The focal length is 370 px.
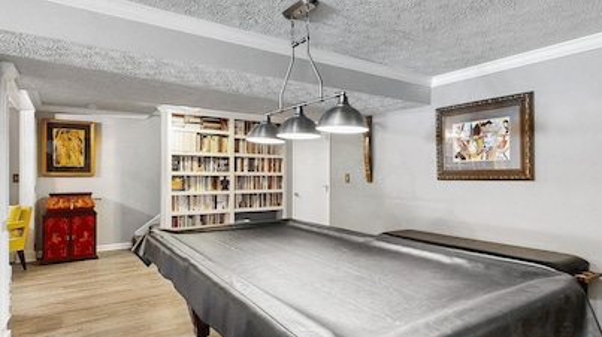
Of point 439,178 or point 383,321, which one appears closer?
point 383,321

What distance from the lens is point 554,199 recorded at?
282cm

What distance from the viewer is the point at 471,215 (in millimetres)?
3410

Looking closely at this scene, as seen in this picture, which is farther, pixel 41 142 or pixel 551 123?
pixel 41 142

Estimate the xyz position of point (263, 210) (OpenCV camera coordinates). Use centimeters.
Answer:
(-62, 73, 624)

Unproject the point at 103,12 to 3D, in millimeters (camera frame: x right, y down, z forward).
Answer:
(-1143, -907, 2177)

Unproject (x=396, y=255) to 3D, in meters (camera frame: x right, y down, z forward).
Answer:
(0.59, 0.53, 2.21)

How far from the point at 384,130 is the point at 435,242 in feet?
5.52

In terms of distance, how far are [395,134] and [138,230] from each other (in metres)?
4.37

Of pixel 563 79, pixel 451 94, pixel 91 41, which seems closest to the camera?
pixel 91 41

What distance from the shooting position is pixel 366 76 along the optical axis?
3292mm

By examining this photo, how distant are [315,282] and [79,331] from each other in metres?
2.29

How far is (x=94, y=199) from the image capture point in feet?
18.7

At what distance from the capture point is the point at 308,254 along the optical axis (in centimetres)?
227

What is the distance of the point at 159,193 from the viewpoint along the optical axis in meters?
6.28

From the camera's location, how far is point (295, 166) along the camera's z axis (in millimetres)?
6248

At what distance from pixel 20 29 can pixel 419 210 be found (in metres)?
3.58

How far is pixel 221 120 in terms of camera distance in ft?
19.1

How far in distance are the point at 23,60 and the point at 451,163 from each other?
3.54 metres

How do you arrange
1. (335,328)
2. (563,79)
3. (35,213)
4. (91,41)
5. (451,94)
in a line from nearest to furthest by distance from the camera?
(335,328) < (91,41) < (563,79) < (451,94) < (35,213)

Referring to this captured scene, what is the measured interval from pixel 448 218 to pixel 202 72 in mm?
2671

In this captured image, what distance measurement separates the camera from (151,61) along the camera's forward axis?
7.92 ft

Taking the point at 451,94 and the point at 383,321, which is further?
the point at 451,94
